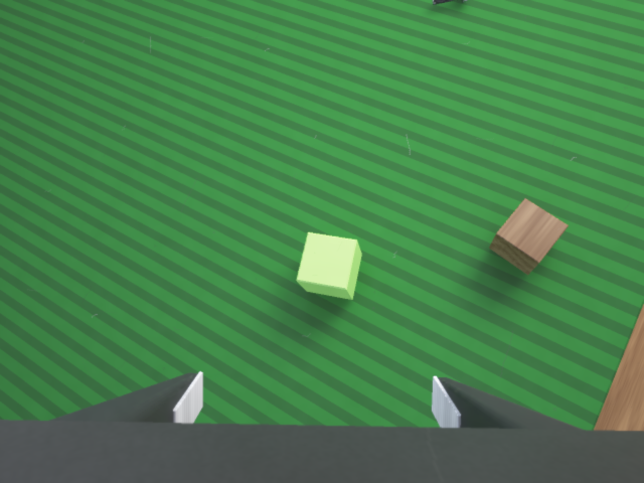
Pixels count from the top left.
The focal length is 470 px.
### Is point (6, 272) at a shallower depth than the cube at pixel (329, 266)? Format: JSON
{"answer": false}

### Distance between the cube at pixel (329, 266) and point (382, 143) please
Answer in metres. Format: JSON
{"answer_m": 0.156}

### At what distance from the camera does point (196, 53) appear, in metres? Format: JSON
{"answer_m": 0.571}

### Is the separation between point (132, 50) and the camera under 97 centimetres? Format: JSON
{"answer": true}

